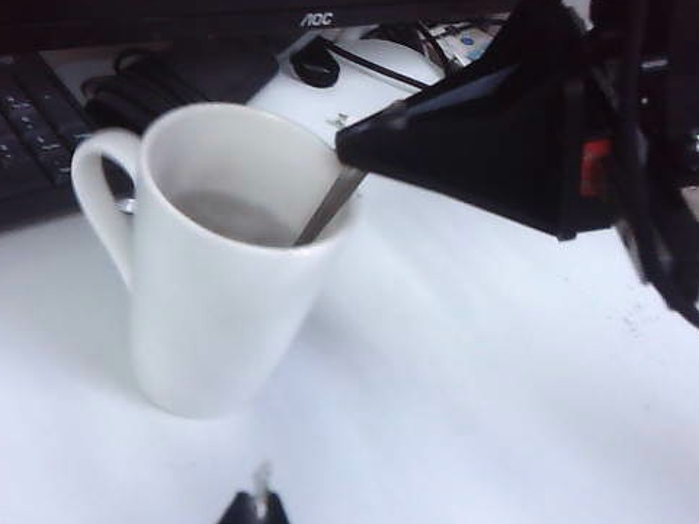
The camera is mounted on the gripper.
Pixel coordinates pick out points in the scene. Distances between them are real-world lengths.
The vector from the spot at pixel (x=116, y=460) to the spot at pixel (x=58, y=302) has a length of 8.8 cm.
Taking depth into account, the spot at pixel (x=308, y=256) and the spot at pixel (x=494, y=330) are 21.6 cm apart.
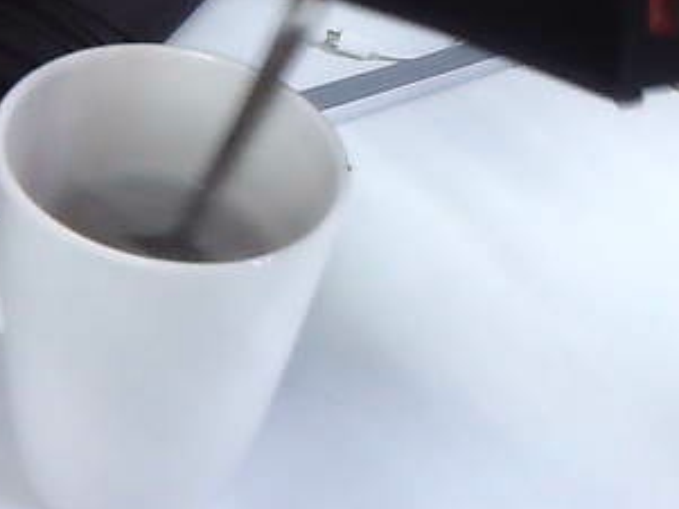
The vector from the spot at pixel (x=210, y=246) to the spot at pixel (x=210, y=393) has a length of 5.3 cm.
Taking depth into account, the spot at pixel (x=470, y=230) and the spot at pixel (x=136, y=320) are 22.8 cm apart.
